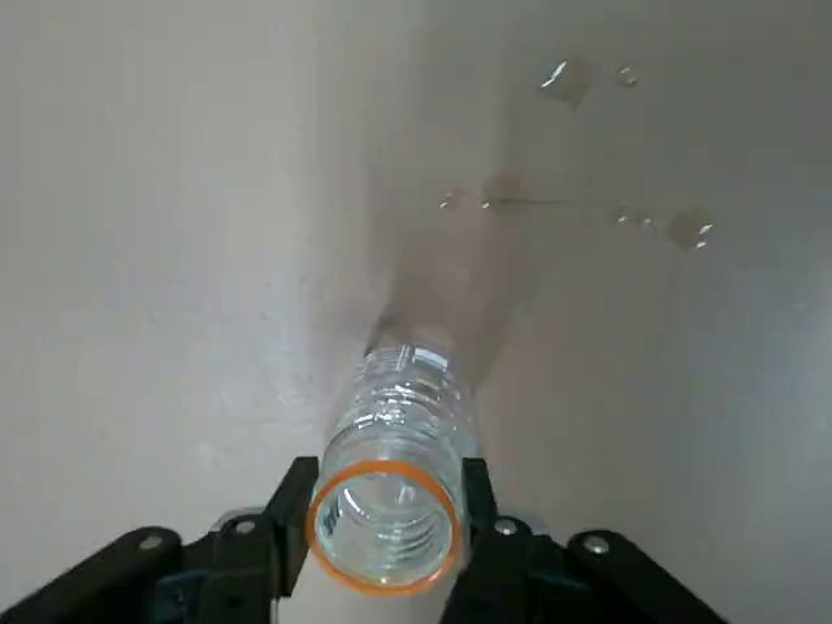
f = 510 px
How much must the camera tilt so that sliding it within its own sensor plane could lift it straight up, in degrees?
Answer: 78
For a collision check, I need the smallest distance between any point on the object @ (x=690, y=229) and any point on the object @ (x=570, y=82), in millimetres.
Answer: 63
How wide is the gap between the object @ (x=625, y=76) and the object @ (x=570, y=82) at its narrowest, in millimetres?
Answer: 9
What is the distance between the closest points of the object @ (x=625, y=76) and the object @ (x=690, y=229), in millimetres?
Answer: 55
